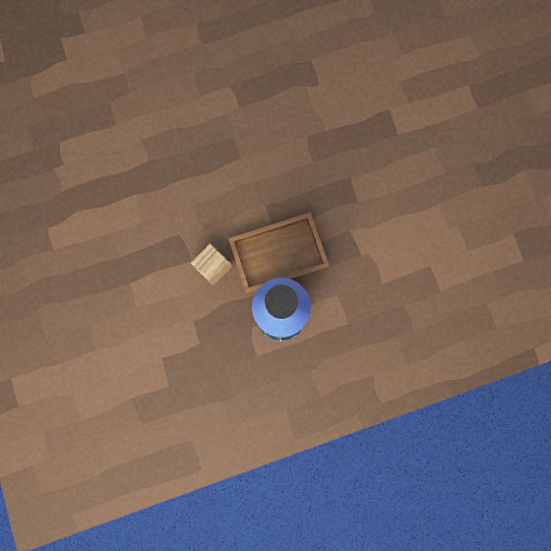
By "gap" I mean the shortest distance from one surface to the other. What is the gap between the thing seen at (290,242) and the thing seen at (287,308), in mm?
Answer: about 8 millimeters
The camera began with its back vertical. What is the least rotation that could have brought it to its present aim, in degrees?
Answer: about 80 degrees
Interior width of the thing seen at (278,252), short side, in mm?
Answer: about 59 millimeters
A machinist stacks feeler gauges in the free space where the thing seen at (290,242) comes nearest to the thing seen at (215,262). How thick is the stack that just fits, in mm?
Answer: about 6 millimeters
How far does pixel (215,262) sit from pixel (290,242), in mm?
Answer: about 95 millimeters
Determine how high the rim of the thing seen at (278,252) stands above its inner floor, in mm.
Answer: about 12 millimeters
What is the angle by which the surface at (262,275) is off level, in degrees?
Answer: about 0 degrees
